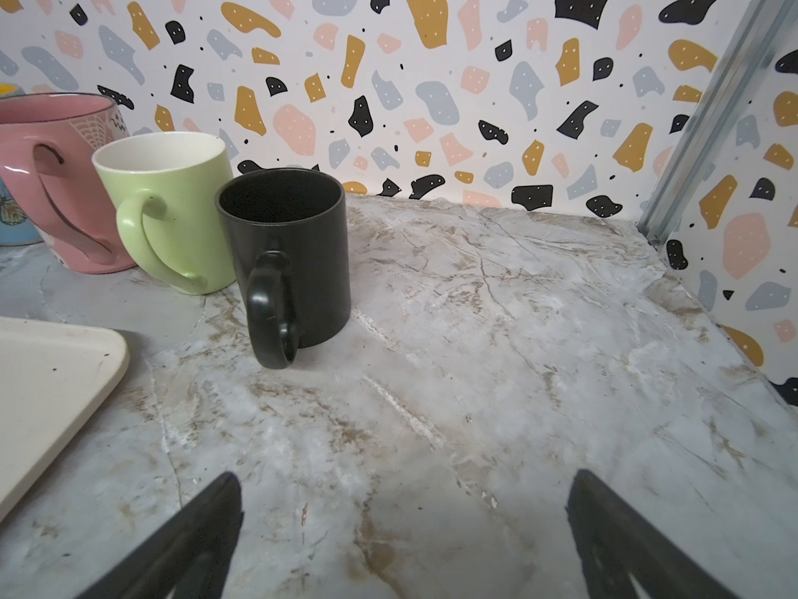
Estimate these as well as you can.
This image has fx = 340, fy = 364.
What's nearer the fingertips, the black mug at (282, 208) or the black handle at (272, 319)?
the black handle

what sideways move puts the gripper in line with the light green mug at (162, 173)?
15.4 cm left

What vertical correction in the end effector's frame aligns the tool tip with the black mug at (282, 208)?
2.7 cm up

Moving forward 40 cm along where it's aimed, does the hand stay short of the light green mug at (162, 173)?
no

